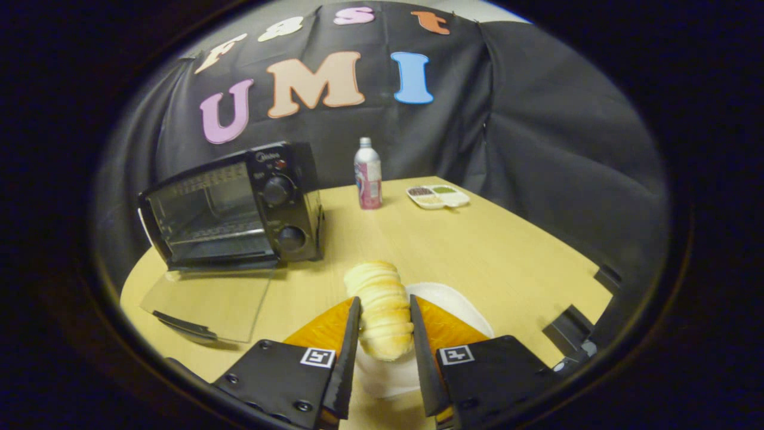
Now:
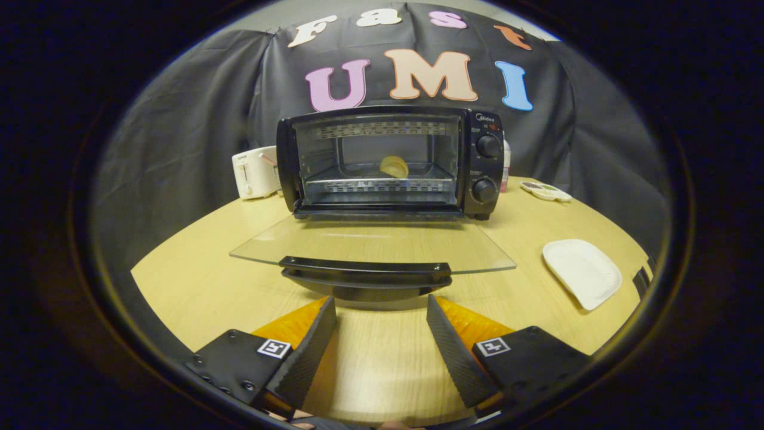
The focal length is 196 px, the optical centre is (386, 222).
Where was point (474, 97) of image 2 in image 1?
[360, 99]
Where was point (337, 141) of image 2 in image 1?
[204, 186]
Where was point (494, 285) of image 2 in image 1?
hidden
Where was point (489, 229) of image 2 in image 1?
[315, 273]
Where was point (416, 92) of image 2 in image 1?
[295, 106]
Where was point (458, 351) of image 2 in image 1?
on the gripper
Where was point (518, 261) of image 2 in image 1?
hidden
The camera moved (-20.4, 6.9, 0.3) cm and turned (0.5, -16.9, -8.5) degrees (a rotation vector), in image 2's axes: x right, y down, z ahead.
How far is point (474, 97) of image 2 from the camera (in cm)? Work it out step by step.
Same point in image 1: (360, 99)
Lens distortion: too large to triangulate
Estimated depth ≈ 55.0 cm
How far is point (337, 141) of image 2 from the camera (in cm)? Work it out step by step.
Same point in image 1: (204, 186)
Lens distortion: too large to triangulate
Estimated depth ≈ 42.6 cm
